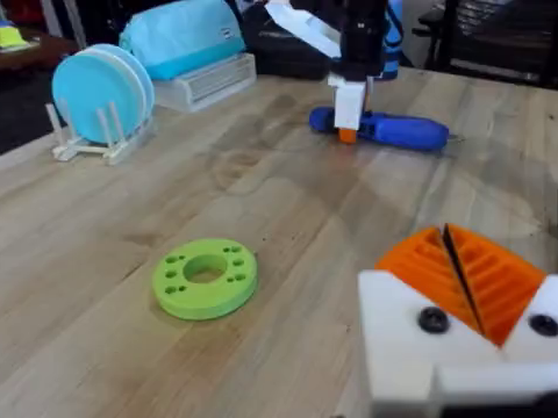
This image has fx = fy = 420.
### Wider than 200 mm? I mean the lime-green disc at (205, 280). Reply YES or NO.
NO

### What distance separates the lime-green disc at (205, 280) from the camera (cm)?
39.3 cm

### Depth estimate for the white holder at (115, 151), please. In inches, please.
22.1 in

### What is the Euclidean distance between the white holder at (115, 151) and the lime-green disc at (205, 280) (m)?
0.281 m

